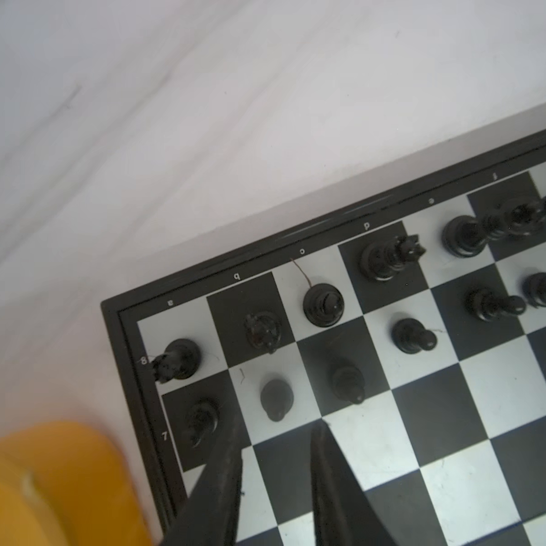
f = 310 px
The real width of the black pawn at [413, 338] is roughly 0.8 inches.
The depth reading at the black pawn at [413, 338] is 5.5 inches.
